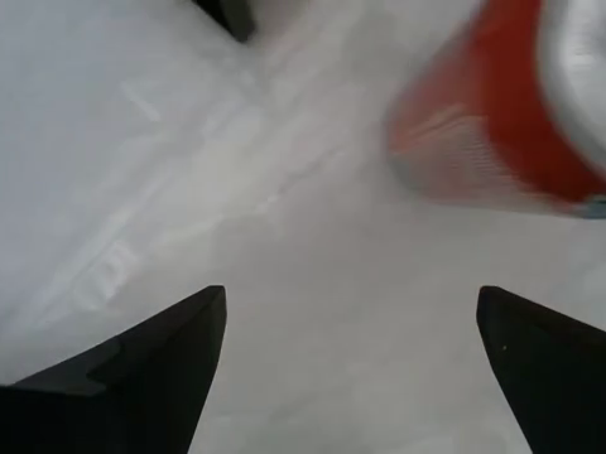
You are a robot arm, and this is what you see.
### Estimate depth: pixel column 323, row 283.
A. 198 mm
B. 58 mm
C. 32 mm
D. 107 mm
A. 198 mm

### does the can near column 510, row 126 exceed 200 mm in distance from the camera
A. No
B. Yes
A. No

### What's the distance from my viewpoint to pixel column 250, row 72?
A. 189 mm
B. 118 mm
A. 189 mm

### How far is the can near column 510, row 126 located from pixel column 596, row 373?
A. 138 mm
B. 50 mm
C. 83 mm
B. 50 mm

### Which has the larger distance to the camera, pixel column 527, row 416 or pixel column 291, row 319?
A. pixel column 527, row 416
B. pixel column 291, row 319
B. pixel column 291, row 319

